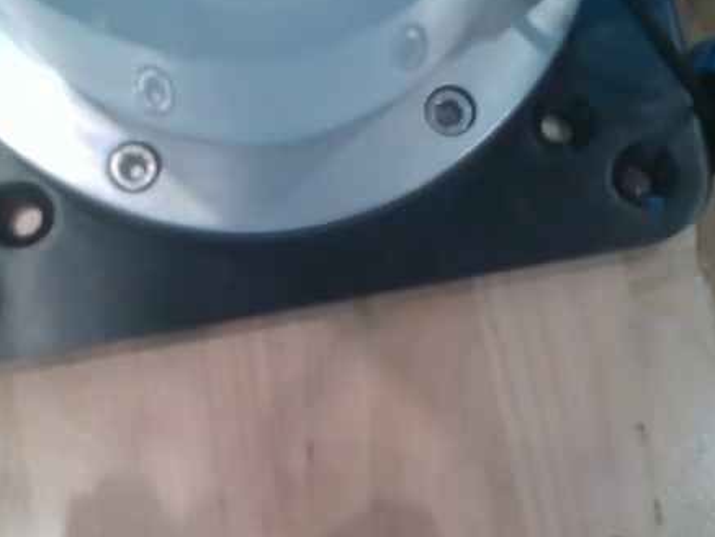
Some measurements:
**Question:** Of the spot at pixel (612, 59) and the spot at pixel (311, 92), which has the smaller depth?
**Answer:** the spot at pixel (311, 92)

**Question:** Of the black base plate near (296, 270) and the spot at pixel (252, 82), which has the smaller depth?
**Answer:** the spot at pixel (252, 82)

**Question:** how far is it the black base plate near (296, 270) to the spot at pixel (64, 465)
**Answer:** around 5.5 cm

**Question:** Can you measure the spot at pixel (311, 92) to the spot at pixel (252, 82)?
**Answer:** around 0.8 cm

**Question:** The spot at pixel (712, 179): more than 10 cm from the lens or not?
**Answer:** yep

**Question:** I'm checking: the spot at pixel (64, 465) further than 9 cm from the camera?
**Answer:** yep

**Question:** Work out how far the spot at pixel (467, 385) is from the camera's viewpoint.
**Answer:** around 18.0 cm

